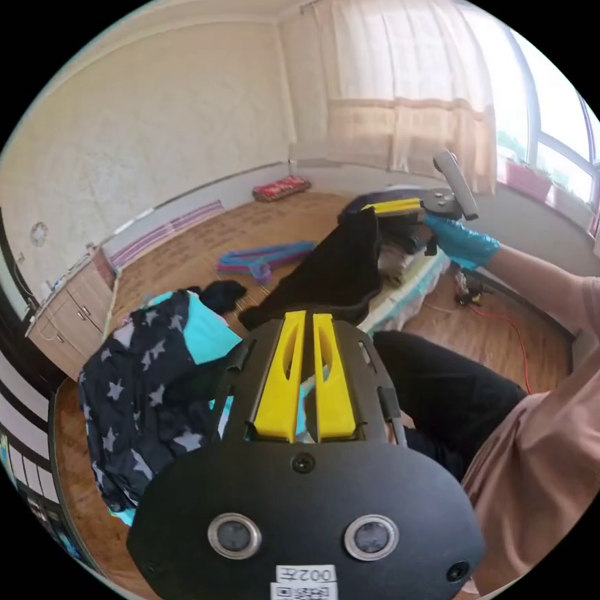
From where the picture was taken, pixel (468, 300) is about 1360 millimetres away.
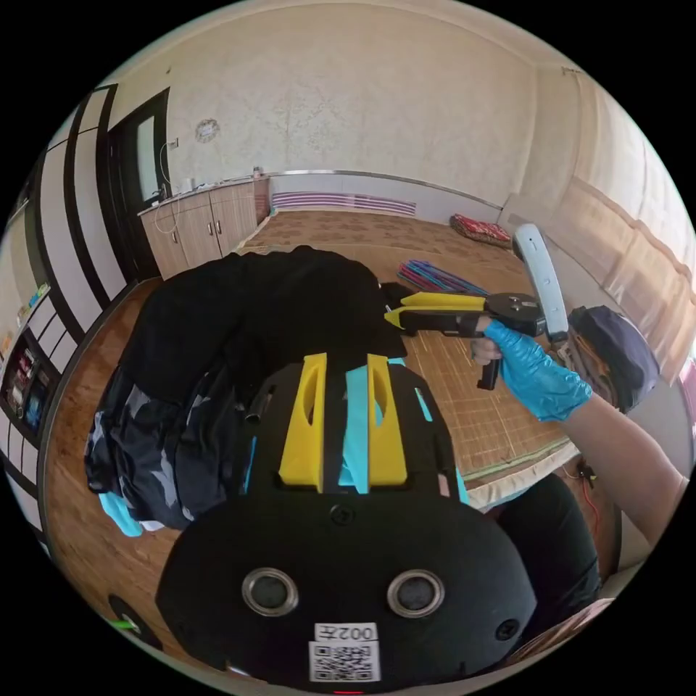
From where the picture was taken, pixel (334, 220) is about 1589 millimetres away.
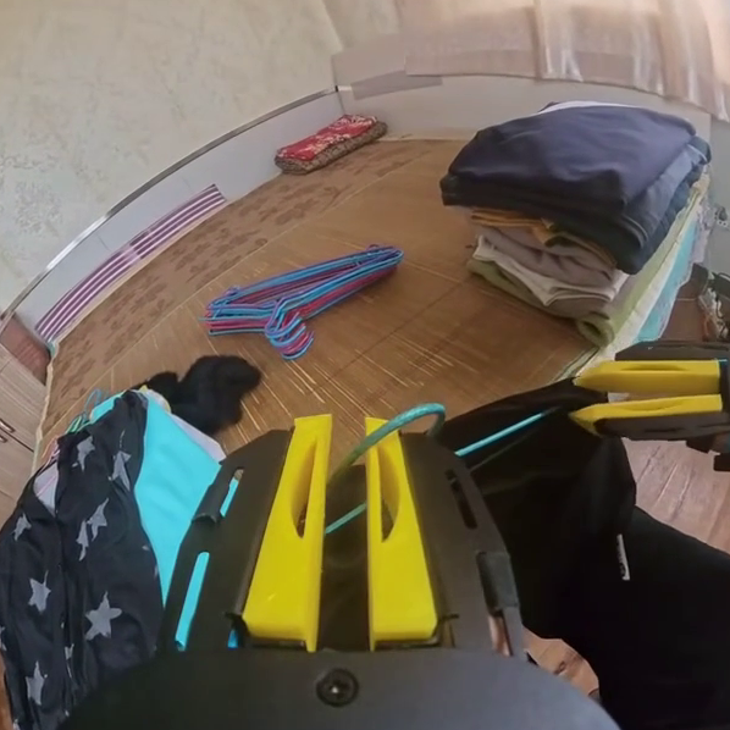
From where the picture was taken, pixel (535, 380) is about 555 millimetres away.
